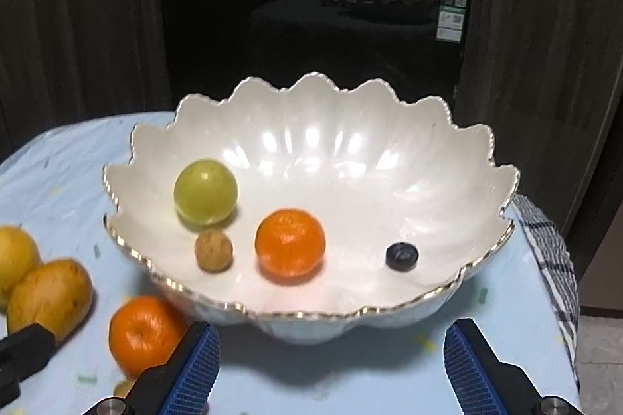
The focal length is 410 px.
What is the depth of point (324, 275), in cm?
26.5
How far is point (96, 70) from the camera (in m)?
0.618
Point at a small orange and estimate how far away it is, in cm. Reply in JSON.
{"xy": [290, 238], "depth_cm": 24.5}
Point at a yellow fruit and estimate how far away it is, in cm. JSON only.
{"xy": [54, 295], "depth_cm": 20.6}
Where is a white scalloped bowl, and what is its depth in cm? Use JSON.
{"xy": [382, 170], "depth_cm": 36.0}
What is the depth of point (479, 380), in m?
0.088
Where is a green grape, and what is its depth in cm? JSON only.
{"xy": [205, 188], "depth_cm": 27.5}
